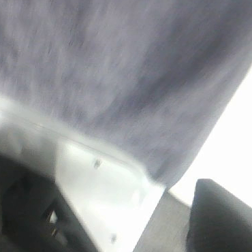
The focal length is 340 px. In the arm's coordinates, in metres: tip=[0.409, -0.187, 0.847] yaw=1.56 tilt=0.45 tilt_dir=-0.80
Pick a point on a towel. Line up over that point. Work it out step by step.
Towel: pixel (82, 47)
Going straight down, the gripper lands at: (147, 72)
Gap right in the image ≈ -0.040 m
Gap up in the image ≈ 0.009 m
Image right, in the arm's axes = (cos(yaw), sin(yaw)) = (cos(1.56), sin(1.56)) = (0.011, 1.000)
Image up, in the arm's axes = (-sin(yaw), cos(yaw)) = (-1.000, 0.011)
Move = gap right · image right + gap up · image up = -0.040 · (0.011, 1.000) + 0.009 · (-1.000, 0.011) = (-0.009, -0.040) m
New position = tip + move = (0.409, -0.187) + (-0.009, -0.040) = (0.400, -0.227) m
Length of the move = √((-0.009)² + (-0.040)²) = 0.041 m
Lined up before moving (within 0.02 m)? 0.041 ≥ 0.02, so no
